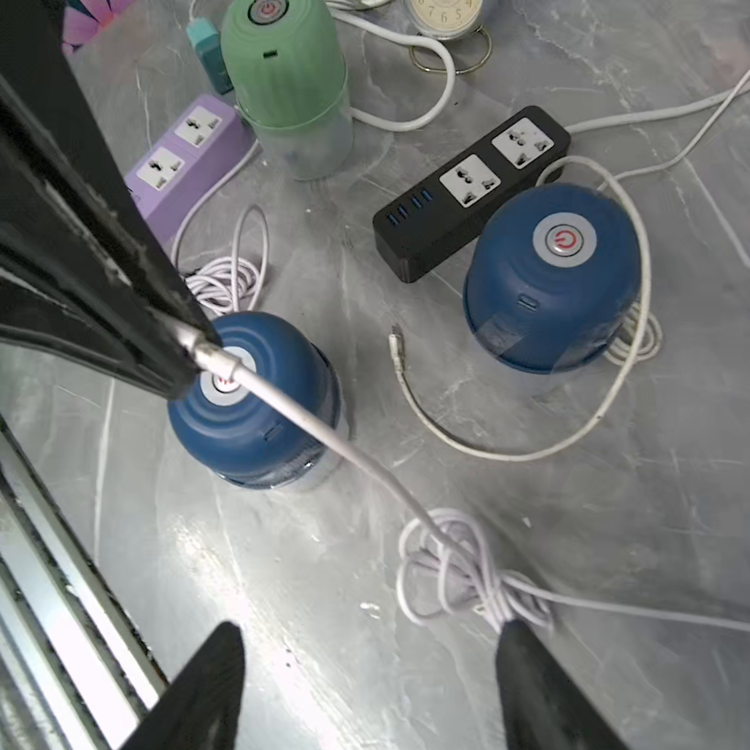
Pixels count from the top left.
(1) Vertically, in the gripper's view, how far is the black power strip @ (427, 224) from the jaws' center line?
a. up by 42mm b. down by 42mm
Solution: a
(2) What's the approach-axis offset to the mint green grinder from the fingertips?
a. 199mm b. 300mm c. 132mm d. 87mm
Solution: b
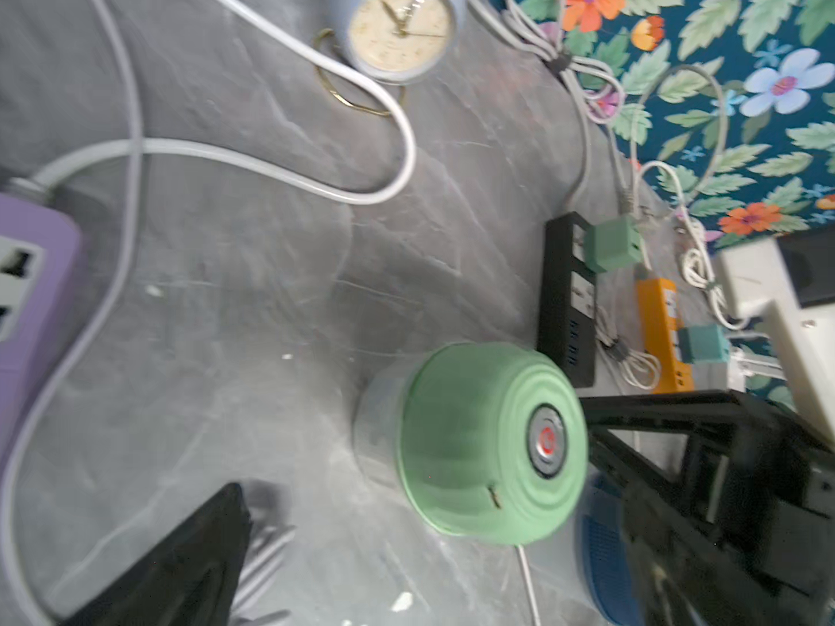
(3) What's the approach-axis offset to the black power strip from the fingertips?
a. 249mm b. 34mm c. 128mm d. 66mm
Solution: a
